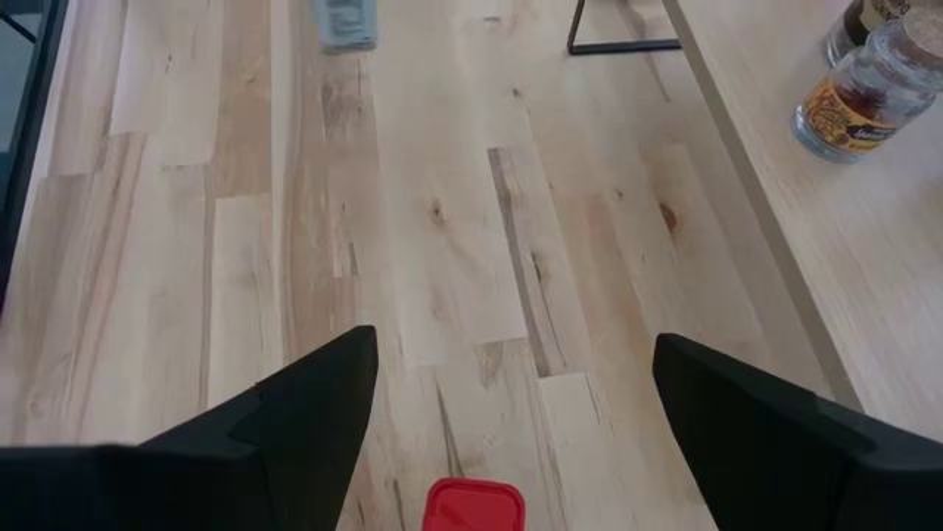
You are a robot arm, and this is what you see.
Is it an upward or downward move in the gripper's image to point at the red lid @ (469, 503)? down
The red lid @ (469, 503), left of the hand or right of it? left
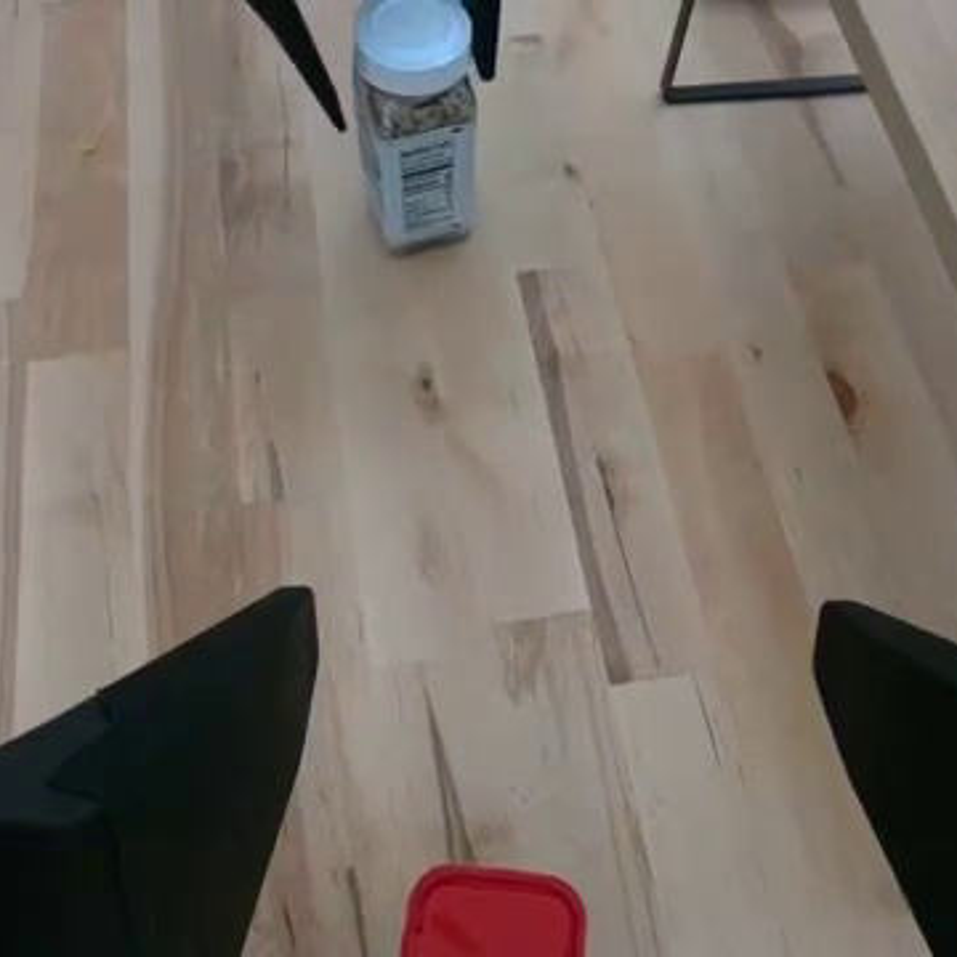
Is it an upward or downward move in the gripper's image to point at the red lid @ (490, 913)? down
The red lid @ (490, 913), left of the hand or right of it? left
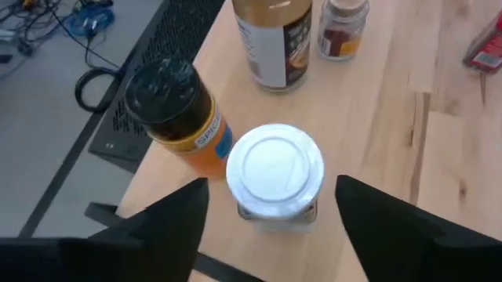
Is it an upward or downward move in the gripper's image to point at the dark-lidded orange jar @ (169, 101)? up
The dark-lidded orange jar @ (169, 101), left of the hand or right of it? left
